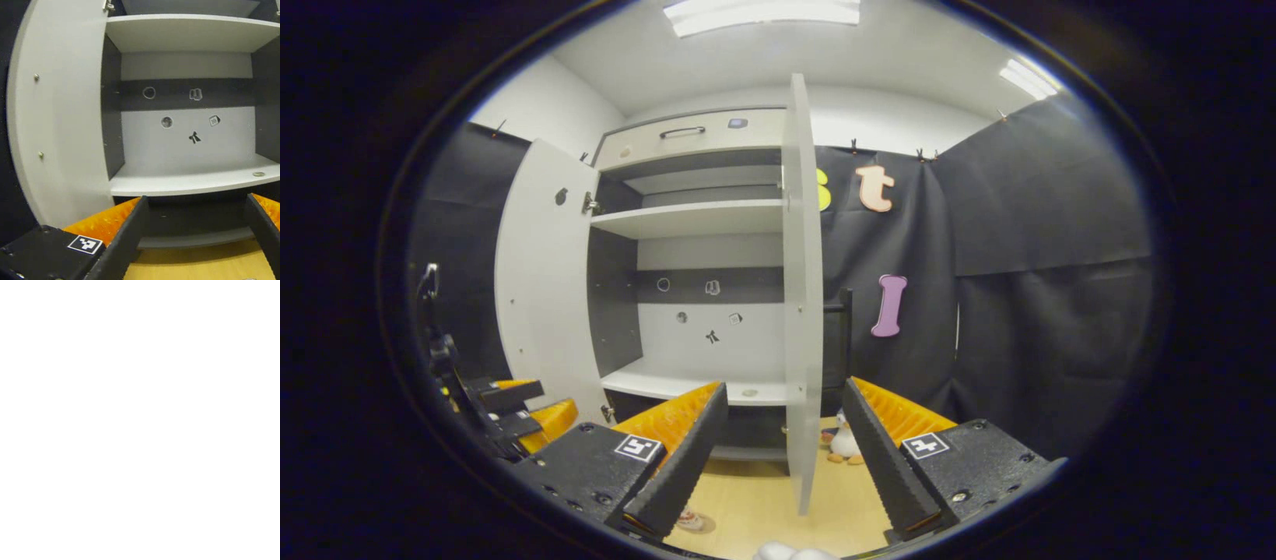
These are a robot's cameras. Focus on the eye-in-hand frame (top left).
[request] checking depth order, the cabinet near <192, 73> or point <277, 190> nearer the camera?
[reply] point <277, 190>
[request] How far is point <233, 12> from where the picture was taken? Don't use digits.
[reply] forty-eight centimetres
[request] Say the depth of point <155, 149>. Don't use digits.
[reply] sixty-six centimetres
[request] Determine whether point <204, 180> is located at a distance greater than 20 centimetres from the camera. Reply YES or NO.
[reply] YES
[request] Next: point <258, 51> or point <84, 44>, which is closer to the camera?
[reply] point <84, 44>
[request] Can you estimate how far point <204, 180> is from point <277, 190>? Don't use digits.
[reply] twenty-four centimetres
